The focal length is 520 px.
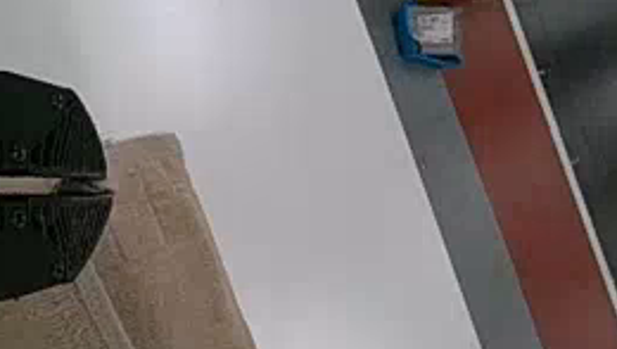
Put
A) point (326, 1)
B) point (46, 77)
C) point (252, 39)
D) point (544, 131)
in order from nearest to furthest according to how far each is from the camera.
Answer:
point (46, 77)
point (252, 39)
point (326, 1)
point (544, 131)

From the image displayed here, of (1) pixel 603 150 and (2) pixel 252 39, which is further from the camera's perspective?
(1) pixel 603 150

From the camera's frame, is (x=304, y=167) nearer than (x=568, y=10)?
Yes

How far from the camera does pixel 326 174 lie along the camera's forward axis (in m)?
0.42

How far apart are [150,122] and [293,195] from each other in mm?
121

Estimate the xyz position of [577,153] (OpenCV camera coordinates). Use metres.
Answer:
(1.495, -0.118, 2.937)

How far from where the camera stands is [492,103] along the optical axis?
2.40m

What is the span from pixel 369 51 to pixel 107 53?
0.835ft

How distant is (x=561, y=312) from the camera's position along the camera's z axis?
2.38 metres

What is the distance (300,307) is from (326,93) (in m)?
0.18

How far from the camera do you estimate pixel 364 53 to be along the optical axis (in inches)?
19.02

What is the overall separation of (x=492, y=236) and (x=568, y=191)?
87.9 cm

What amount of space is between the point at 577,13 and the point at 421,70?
208.0 centimetres

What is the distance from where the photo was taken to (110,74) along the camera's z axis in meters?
0.31

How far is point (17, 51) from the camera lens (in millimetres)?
276

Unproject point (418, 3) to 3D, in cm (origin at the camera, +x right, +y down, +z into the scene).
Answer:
(46.1, -72.1, 220.7)

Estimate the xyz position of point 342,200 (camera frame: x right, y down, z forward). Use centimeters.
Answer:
(2.7, 2.1, 42.2)

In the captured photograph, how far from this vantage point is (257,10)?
0.41 m

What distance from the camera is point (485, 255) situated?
2054 mm

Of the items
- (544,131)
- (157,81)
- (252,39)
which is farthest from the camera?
(544,131)

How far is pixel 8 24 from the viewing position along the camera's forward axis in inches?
10.96

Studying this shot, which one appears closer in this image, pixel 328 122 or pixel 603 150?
pixel 328 122

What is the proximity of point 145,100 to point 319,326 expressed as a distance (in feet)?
0.66
